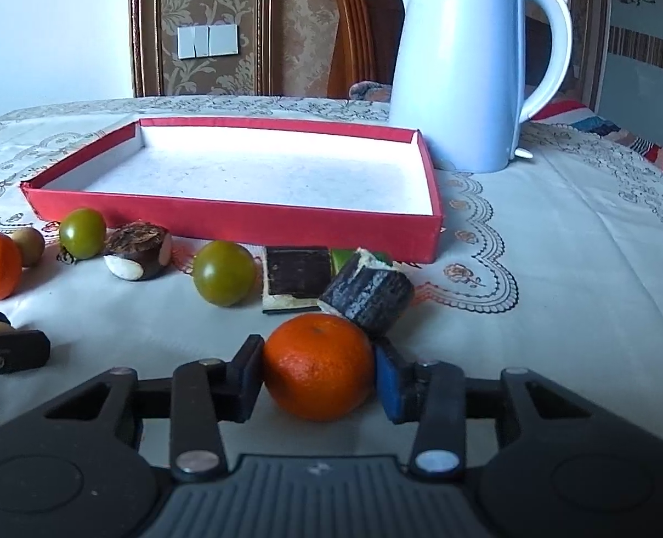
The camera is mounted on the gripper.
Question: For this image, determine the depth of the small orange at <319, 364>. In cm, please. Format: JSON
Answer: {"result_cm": 12.2}

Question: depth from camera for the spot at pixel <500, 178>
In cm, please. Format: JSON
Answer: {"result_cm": 38.7}

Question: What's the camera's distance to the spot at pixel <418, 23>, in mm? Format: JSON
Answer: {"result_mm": 365}

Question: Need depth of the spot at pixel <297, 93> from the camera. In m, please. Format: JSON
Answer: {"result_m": 1.235}

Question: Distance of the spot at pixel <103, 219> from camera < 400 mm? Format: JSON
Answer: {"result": true}

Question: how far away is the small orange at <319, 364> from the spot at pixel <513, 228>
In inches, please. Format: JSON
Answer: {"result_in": 9.4}

